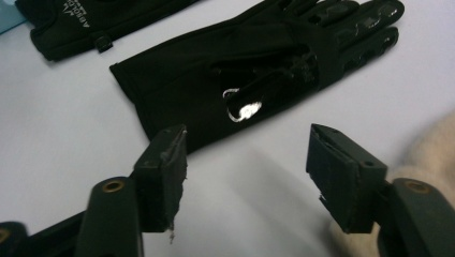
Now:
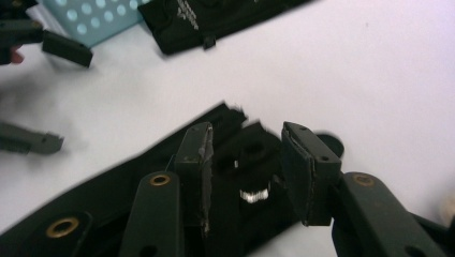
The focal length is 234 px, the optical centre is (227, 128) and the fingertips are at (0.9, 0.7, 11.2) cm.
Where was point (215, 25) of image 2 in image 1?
[111, 22]
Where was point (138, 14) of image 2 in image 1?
[19, 11]
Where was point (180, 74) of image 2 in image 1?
[69, 83]
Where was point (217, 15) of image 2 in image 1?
[112, 10]
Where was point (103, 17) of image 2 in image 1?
out of view
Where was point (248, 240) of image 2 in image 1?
out of view
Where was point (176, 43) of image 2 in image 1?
[62, 46]
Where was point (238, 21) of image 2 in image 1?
[139, 17]
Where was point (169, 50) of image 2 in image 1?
[53, 55]
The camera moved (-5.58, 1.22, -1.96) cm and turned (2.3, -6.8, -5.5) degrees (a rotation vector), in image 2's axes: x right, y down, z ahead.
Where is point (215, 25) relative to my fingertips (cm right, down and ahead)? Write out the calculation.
In image 1: (111, 22)
Lens distortion: small
With the camera's turn undone = (111, 22) rotated by (-2.3, 6.8, 5.5) degrees = (155, 29)
Parallax in x = 155 - 215 = -60 px
Pixels from centre = 155 - 227 = -72 px
Depth = (focal length × move right - pixels from centre × move ahead) / parallax = (234 × (-5.58) - (-72) × (-1.96)) / (-60) = (-1305.72 - 141.12) / (-60) = -1446.84 / (-60) = 24.1 cm
Right of the camera = (x - centre x) × depth / focal length = (215 - 227) × 24.1 / 234 = -1.2 cm
Down from the camera = (y - centre y) × depth / focal length = (25 - 128) × 24.1 / 234 = -10.6 cm
Offset = (right, down, depth) - fingertips = (-1.2, -10.6, 24.1) - (0.9, 0.7, 11.2) = (-2.1, -11.3, 12.9) cm
Is that point where the fingertips would close? no
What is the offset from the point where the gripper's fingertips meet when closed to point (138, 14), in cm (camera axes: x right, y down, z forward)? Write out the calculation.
In image 1: (19, 11)
Lens distortion: small
With the camera's turn undone = (19, 11) rotated by (-2.3, 6.8, 5.5) degrees = (77, 16)
Parallax in x = 77 - 138 = -61 px
Pixels from centre = 77 - 227 = -150 px
Depth = (focal length × move right - pixels from centre × move ahead) / parallax = (234 × (-5.58) - (-150) × (-1.96)) / (-61) = (-1305.72 - 294) / (-61) = -1599.72 / (-61) = 26.2 cm
Right of the camera = (x - centre x) × depth / focal length = (138 - 227) × 26.2 / 234 = -10.0 cm
Down from the camera = (y - centre y) × depth / focal length = (14 - 128) × 26.2 / 234 = -12.8 cm
Offset = (right, down, depth) - fingertips = (-10.0, -12.8, 26.2) - (0.9, 0.7, 11.2) = (-10.9, -13.5, 15.0) cm
Is that point where the fingertips would close? no
